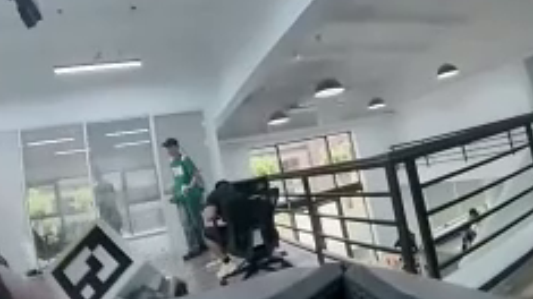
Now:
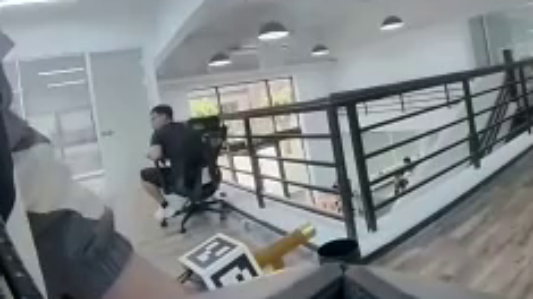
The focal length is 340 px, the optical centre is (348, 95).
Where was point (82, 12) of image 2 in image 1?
[145, 77]
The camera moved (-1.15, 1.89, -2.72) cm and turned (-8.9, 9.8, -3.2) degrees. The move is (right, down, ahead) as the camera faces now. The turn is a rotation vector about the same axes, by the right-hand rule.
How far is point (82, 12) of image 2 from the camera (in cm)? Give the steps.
Match in image 1: (145, 77)
Lens distortion: too large to triangulate
Estimated depth ≈ 448.3 cm
